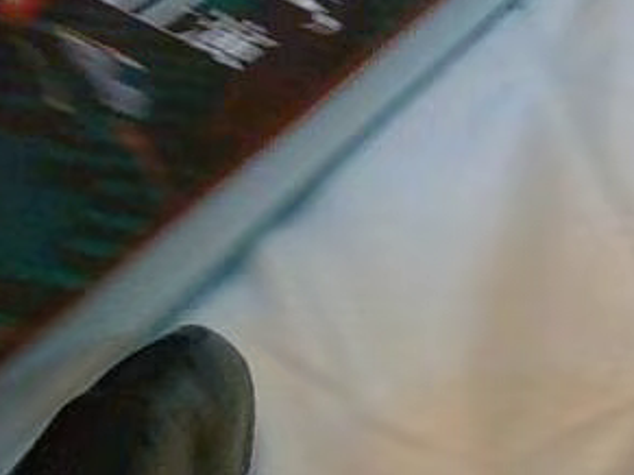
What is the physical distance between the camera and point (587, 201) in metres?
0.128

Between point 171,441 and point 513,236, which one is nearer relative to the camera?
point 171,441

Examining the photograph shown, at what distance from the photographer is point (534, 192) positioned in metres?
0.131

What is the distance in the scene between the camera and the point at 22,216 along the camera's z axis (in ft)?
0.364

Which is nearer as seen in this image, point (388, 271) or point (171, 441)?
point (171, 441)

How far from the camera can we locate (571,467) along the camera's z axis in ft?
0.344

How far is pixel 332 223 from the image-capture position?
0.129 metres

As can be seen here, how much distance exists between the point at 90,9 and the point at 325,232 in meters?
0.046

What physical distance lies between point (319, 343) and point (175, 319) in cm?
2.0

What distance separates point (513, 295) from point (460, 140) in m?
0.030

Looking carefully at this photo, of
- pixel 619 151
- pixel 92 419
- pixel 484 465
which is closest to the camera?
pixel 92 419

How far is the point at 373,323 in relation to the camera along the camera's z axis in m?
0.119

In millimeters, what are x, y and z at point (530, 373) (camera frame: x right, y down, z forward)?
(28, 18, 113)

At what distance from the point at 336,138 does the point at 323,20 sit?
0.056 feet

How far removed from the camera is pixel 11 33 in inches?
5.12

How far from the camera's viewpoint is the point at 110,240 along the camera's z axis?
109mm

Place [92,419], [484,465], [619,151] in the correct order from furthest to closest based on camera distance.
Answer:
[619,151], [484,465], [92,419]

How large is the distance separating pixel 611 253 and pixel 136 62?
0.233ft

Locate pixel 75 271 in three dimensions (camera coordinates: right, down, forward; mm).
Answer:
(-28, 4, 106)

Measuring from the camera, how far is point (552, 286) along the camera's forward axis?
0.120m

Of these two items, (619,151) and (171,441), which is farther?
(619,151)

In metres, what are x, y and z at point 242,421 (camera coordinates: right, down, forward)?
(-0.008, 0.021, 0.100)

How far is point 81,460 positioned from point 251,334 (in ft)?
0.165
